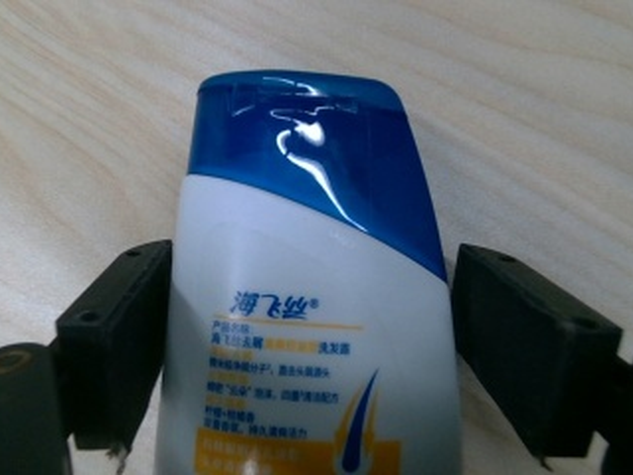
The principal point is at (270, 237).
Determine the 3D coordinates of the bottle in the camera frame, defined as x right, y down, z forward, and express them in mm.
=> (7, 23, 75)
